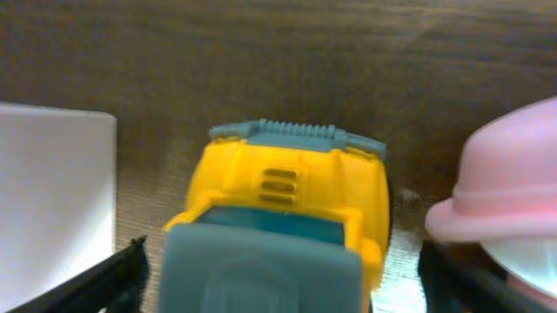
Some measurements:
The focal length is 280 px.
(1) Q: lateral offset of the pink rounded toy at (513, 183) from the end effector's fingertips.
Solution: Roughly 59 mm to the right.
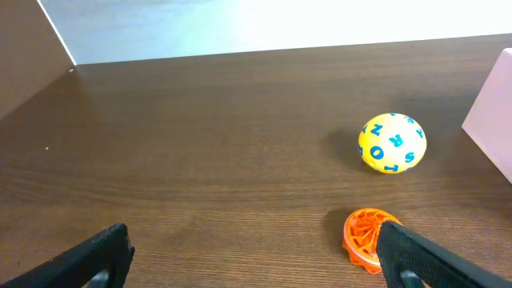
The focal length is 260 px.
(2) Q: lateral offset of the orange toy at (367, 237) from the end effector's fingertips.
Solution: Roughly 92 mm to the right.
